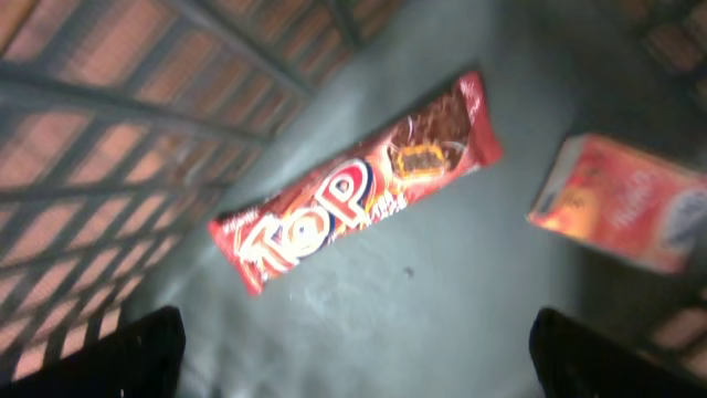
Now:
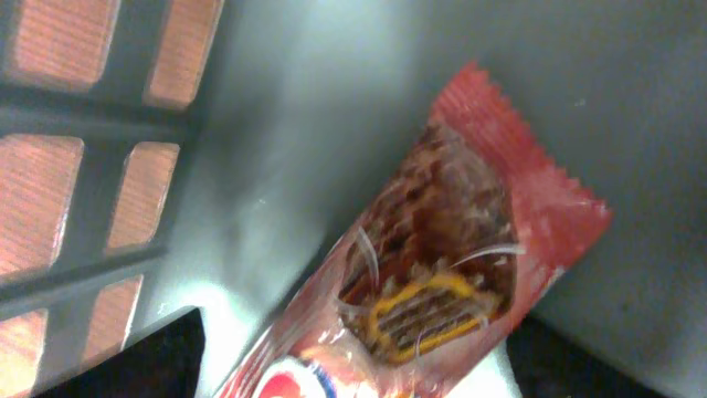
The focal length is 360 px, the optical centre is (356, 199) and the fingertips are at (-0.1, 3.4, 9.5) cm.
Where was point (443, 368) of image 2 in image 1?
[419, 186]
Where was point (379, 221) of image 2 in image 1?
[418, 116]
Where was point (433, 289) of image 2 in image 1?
[429, 151]
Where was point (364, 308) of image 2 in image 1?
[399, 148]
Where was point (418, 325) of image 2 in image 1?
[416, 164]
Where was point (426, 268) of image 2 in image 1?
[429, 140]
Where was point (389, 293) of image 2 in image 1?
[411, 146]
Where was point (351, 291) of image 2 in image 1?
[396, 139]
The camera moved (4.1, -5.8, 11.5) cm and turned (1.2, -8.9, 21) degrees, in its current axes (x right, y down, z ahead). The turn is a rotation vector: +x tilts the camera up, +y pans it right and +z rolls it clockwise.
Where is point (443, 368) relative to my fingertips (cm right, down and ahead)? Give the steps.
Same point in image 1: (419, 186)
Lens distortion: small
Without the rotation = (419, 186) rotated by (-1.2, 8.9, -21) degrees = (469, 160)
Shift in y = 160 - 368 = -208 px
Pixels from centre = 160 - 199 = -39 px
Depth = (focal length * move down - pixels from centre * move ahead) / shift = (360 * (-5.8) - (-39) * 11.5) / (-208) = (-2088 - (-448.5)) / (-208) = -1639.5 / (-208) = 7.9 cm
Right of the camera = (x - centre x) * depth / focal length = (443 - 356) * 7.9 / 360 = 1.9 cm
Down from the camera = (y - centre y) * depth / focal length = (368 - 199) * 7.9 / 360 = 3.7 cm
From the fingertips = (right, down, depth) - fingertips = (1.9, 3.7, 7.9) - (-0.1, 3.4, 9.5) = (2.0, 0.3, -1.6) cm
Between the fingers? maybe
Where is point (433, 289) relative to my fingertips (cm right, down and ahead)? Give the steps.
Same point in image 1: (429, 151)
Lens distortion: small
Without the rotation = (429, 151) rotated by (-1.2, 8.9, -21) degrees = (466, 123)
Shift in y = 123 - 289 = -166 px
Pixels from centre = 123 - 199 = -76 px
Depth = (focal length * move down - pixels from centre * move ahead) / shift = (360 * (-5.8) - (-76) * 11.5) / (-166) = (-2088 - (-874)) / (-166) = -1214 / (-166) = 7.3 cm
Right of the camera = (x - centre x) * depth / focal length = (433 - 356) * 7.3 / 360 = 1.6 cm
Down from the camera = (y - centre y) * depth / focal length = (289 - 199) * 7.3 / 360 = 1.8 cm
From the fingertips = (right, down, depth) - fingertips = (1.6, 1.8, 7.3) - (-0.1, 3.4, 9.5) = (1.7, -1.6, -2.2) cm
Between the fingers? no
